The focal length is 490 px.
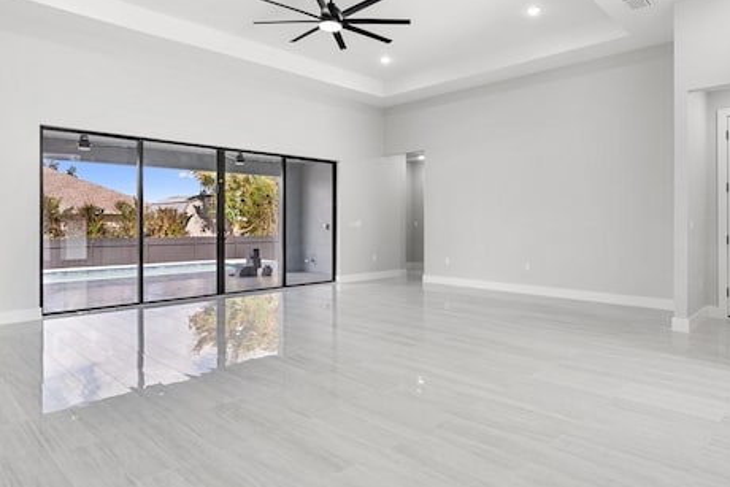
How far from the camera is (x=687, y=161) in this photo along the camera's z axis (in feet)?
16.3

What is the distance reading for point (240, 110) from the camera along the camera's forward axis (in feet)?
25.2

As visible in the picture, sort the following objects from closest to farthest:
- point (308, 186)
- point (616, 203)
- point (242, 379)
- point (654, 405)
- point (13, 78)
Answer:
1. point (654, 405)
2. point (242, 379)
3. point (13, 78)
4. point (616, 203)
5. point (308, 186)

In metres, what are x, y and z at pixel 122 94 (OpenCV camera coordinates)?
(-3.11, -1.92, 6.53)

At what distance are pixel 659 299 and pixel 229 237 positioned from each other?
6.15 metres

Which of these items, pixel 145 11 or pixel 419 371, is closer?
pixel 419 371

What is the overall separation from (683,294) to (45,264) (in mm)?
7201

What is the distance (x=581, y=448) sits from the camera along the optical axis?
7.69ft

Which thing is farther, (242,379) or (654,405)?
(242,379)

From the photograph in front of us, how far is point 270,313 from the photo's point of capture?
6010 millimetres

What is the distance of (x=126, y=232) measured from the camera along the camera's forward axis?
21.8ft

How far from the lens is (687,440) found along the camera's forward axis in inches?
95.1

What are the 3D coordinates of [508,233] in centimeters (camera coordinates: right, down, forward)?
(235, -15, 796)

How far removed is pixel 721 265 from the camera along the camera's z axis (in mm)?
5589

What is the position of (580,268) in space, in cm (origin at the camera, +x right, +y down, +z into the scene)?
(316, 38, 713)

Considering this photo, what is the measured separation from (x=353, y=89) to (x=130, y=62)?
11.1ft

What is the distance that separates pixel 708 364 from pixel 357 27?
4.95m

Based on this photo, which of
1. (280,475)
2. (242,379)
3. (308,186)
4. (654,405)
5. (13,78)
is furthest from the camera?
(308,186)

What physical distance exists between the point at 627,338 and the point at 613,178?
300 cm

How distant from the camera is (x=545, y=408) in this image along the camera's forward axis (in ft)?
9.35

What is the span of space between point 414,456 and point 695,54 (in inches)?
193

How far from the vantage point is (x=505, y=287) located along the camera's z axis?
798cm
